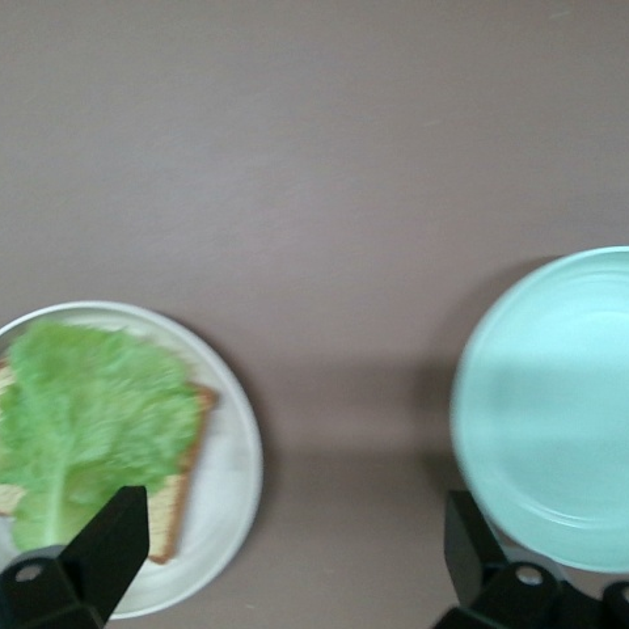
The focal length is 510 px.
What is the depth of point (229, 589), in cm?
33.9
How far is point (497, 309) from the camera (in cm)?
29.7
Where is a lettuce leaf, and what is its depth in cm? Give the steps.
Location: (97, 418)
Edges: (59, 543), (120, 331)
Apparent size = sqrt((120 - 59)**2 + (543 - 331)**2) = 221 px
Physical size ~ 13.3 cm
Distance = focal length * physical size / apparent size = 510 * 13.3 / 221 = 30.7 cm
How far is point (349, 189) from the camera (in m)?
0.318
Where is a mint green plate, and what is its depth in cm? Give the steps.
Location: (600, 405)
Edges: (601, 249), (601, 570)
Apparent size = 570 - 249 = 321 px
Physical size ~ 19.7 cm
Distance = focal length * physical size / apparent size = 510 * 19.7 / 321 = 31.3 cm
